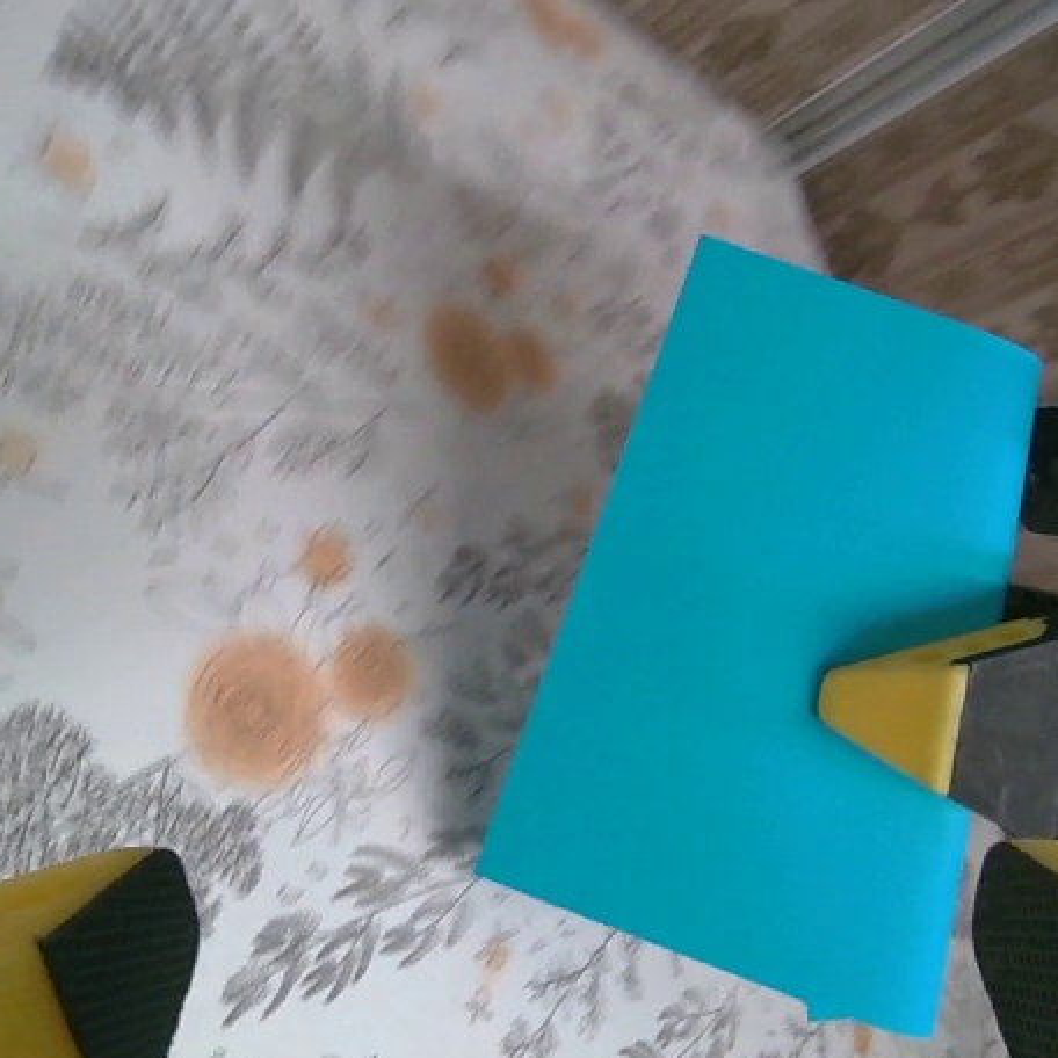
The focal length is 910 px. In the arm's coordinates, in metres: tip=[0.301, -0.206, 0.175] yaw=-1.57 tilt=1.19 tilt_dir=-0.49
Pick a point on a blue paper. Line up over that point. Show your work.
Blue paper: pixel (813, 506)
Spot straight below the gripper: (4, 974)
Gap right in the picture ≈ 0.133 m
Gap up in the picture ≈ 0.120 m
Picture right, in the arm's axes = (cos(yaw), sin(yaw)) = (cos(-1.57), sin(-1.57)) = (0.001, -1.000)
Picture up, in the arm's axes = (-sin(yaw), cos(yaw)) = (1.000, 0.001)
Move = gap right * picture right + gap up * picture up = 0.133 * (0.001, -1.000) + 0.120 * (1.000, 0.001) = (0.120, -0.133) m
New position = tip + move = (0.301, -0.206) + (0.120, -0.133) = (0.421, -0.339) m
Distance to move = sqrt(0.120^2 + (-0.133)^2) = 0.179 m
Lined up before moving (within 0.02 m)? 0.179 >= 0.02, so no
